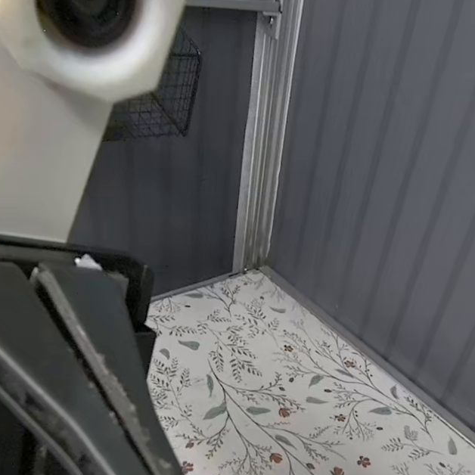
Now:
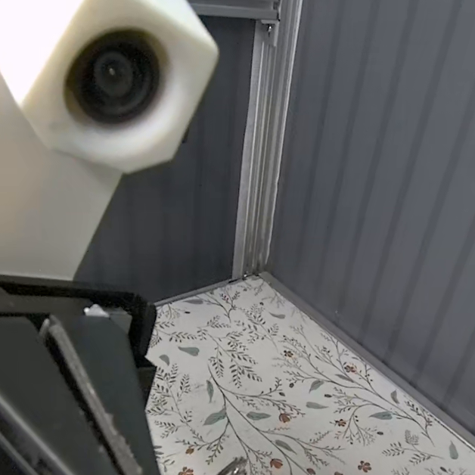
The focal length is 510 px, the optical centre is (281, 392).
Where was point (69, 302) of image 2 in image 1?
moved
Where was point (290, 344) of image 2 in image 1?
[290, 339]
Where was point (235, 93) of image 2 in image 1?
[236, 87]
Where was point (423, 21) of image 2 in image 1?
[426, 15]
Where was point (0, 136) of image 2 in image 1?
moved
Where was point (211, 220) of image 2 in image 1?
[212, 214]
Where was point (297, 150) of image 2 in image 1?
[298, 143]
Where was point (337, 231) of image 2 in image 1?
[338, 225]
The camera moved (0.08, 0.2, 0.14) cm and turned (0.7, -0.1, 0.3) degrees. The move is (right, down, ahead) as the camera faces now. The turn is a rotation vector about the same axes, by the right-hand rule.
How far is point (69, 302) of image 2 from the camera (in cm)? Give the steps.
In image 1: it moved, so can't triangulate
Depth by eye ≈ 14.6 cm
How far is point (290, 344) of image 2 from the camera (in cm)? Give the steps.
In image 1: (290, 339)
Lens distortion: small
Without the rotation = (290, 339) rotated by (-0.7, 0.1, -0.3) degrees = (291, 345)
Disparity in x = 291 - 290 = 1 px, too small to triangulate
Depth by eye ≈ 77.0 cm
